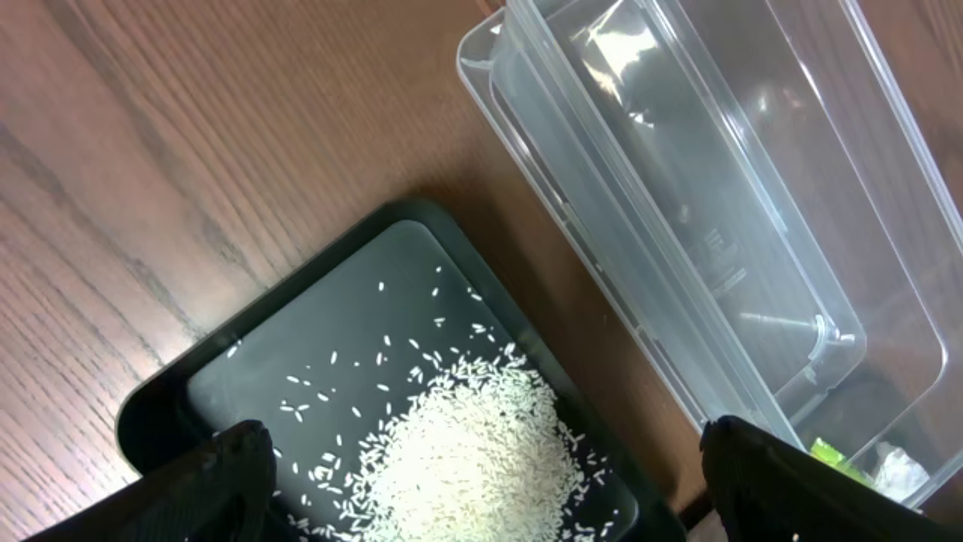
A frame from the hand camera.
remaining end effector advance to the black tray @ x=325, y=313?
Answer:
16.2 centimetres
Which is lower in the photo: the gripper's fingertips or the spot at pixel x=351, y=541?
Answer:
the spot at pixel x=351, y=541
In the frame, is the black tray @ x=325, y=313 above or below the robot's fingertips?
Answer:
above
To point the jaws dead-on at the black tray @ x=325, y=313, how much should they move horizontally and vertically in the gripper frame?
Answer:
left: 8.8 centimetres / down: 6.7 centimetres
